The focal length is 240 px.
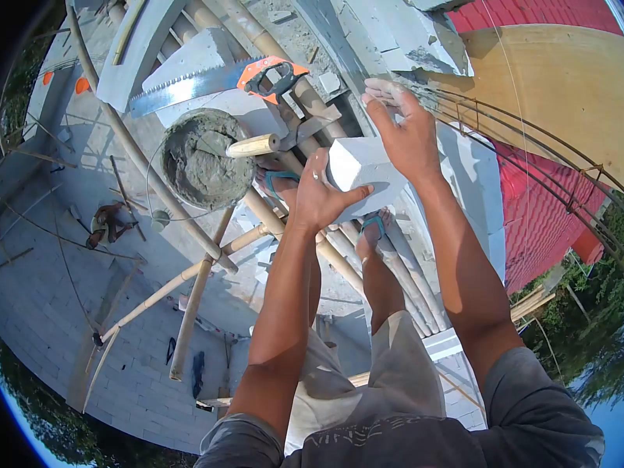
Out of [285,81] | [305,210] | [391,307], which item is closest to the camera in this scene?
[305,210]

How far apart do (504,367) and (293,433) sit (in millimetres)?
386

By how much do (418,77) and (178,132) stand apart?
29.66 inches

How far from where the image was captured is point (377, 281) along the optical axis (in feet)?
2.288

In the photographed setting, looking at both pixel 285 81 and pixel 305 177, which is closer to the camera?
pixel 305 177

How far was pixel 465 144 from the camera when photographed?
0.487 m

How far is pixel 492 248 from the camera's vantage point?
2.123 feet

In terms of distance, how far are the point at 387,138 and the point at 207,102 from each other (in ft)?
1.699

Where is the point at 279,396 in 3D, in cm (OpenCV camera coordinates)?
(-5.1, 22.4, 27.7)

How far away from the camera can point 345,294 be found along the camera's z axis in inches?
141.99

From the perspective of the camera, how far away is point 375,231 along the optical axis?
91.0cm

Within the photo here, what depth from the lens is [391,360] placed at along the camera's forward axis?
486 millimetres

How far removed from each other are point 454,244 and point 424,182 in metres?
0.087

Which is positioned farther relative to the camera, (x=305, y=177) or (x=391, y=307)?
(x=391, y=307)

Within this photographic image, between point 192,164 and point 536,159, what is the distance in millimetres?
1889

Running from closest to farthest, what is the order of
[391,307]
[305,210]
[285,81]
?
[305,210]
[285,81]
[391,307]

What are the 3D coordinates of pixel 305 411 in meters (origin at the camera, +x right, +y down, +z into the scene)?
(-0.020, 0.322, 0.352)

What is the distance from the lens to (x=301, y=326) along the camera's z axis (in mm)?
354

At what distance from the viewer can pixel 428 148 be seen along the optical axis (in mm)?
250

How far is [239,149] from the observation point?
422 mm

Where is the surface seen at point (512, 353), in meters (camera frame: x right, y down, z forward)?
(0.225, 0.139, 0.175)

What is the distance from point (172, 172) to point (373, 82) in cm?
48.5

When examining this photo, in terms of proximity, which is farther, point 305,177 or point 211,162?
point 211,162
